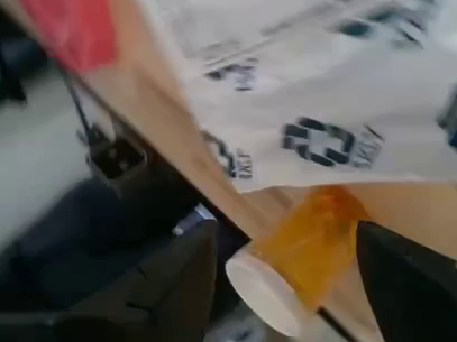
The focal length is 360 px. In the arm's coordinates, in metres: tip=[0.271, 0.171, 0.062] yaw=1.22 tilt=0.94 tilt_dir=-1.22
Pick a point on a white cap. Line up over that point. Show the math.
White cap: pixel (268, 294)
Going straight down, the gripper lands at: (409, 128)
Error right in the image ≈ -0.006 m
Error up in the image ≈ -0.063 m
Image right, in the arm's axes = (cos(yaw), sin(yaw)) = (cos(1.22), sin(1.22)) = (0.344, 0.939)
Image up, in the arm's axes = (-sin(yaw), cos(yaw)) = (-0.939, 0.344)
Move = error right × image right + error up × image up = -0.006 × (0.344, 0.939) + (-0.063) × (-0.939, 0.344) = (0.057, -0.027) m
Target = tip + move = (0.271, 0.171) + (0.057, -0.027) = (0.328, 0.144) m
Distance to move = √(0.057² + (-0.027)²) = 0.063 m
Lined up before the move (within 0.02 m)? 0.063 ≥ 0.02, so no
